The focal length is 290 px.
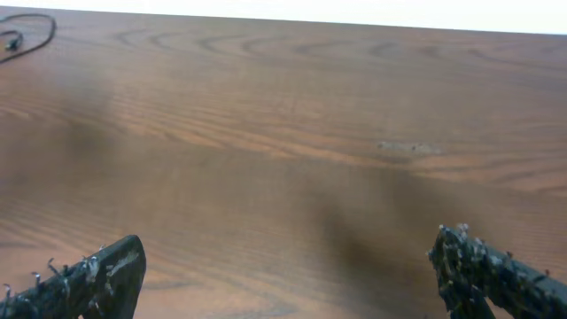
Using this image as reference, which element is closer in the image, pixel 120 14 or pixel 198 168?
pixel 198 168

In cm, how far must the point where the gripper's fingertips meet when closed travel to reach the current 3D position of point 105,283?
5.0

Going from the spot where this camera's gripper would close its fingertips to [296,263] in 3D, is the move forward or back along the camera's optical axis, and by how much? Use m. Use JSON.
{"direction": "forward", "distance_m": 0.210}

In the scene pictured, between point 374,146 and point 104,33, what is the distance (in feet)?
2.028

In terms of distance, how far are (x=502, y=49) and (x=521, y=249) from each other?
0.369 meters

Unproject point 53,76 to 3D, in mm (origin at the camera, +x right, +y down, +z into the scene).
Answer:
(-432, -155, 540)

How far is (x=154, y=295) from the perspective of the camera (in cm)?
29.6

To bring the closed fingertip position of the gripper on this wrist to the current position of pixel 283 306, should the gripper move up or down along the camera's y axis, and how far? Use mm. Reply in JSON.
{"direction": "down", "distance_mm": 111}

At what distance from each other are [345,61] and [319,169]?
9.20 inches

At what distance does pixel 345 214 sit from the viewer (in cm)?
33.3

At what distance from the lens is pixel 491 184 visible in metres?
0.342

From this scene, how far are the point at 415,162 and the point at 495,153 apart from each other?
0.106 metres

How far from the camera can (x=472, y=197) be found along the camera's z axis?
0.334 meters

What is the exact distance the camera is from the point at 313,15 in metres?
0.576

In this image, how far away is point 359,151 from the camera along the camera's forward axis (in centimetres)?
38.5

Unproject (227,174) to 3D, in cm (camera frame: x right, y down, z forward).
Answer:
(-7.1, 2.1, 37.9)

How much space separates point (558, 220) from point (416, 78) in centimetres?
26.1

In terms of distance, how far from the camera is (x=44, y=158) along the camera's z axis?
418 millimetres

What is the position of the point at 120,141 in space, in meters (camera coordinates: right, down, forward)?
(-0.241, -0.025, 0.428)

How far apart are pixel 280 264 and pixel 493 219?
0.242 m

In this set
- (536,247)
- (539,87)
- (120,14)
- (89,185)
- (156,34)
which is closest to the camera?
(536,247)

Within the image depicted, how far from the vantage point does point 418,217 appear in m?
0.325

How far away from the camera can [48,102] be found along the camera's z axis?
0.494 metres

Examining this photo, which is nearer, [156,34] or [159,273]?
[159,273]

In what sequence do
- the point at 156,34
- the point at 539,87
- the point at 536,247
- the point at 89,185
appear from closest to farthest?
1. the point at 536,247
2. the point at 89,185
3. the point at 539,87
4. the point at 156,34

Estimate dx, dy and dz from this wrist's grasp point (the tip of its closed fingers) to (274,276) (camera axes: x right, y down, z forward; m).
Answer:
(-0.007, 0.088, 0.205)
